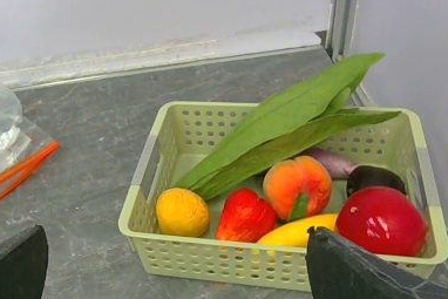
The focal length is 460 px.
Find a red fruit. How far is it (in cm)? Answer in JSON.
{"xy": [377, 219], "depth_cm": 40.0}
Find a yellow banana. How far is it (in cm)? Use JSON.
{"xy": [293, 235], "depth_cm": 46.5}
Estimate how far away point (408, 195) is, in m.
0.475
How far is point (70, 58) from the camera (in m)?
0.804
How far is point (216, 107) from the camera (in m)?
0.555
